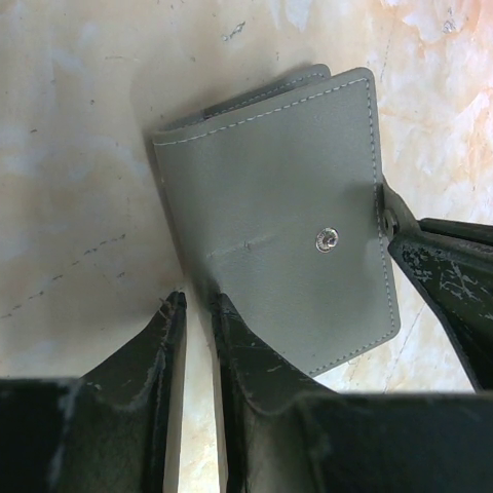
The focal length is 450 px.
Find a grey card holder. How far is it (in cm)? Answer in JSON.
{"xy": [270, 159], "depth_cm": 13.7}
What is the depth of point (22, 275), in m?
0.120
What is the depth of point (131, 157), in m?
0.133
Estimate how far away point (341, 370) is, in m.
0.223
